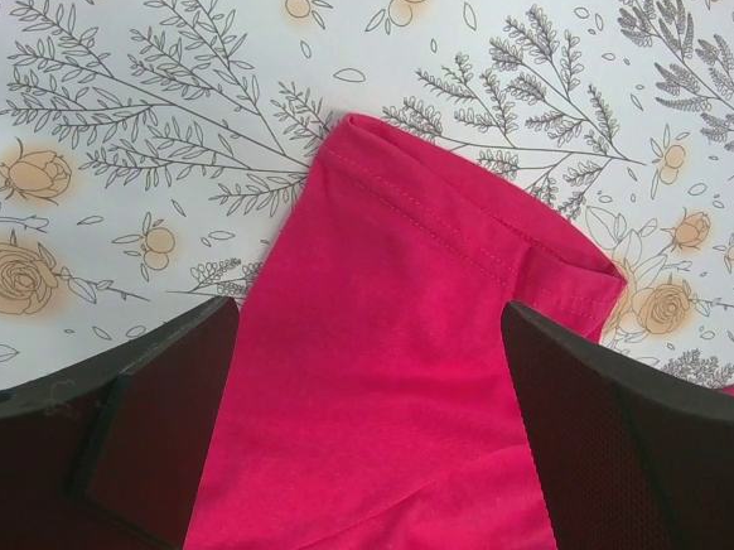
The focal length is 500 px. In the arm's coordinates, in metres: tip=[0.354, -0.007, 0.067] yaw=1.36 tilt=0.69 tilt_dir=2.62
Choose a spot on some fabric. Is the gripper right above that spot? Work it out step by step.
Fabric: at (370, 430)
Going straight down, the gripper lands at: (336, 269)
Offset right in the picture ≈ 0.015 m
Offset up in the picture ≈ -0.076 m
Picture right, in the arm's axes = (cos(yaw), sin(yaw)) = (cos(1.36), sin(1.36)) = (0.209, 0.978)
Picture up, in the arm's axes = (-sin(yaw), cos(yaw)) = (-0.978, 0.209)
Move = offset right × picture right + offset up × picture up = 0.015 × (0.209, 0.978) + (-0.076) × (-0.978, 0.209) = (0.077, -0.001) m
Target = tip + move = (0.354, -0.007) + (0.077, -0.001) = (0.431, -0.008) m
Length of the move = √(0.077² + (-0.001)²) = 0.077 m
Lined up (within 0.02 m)? 0.077 ≥ 0.02, so no
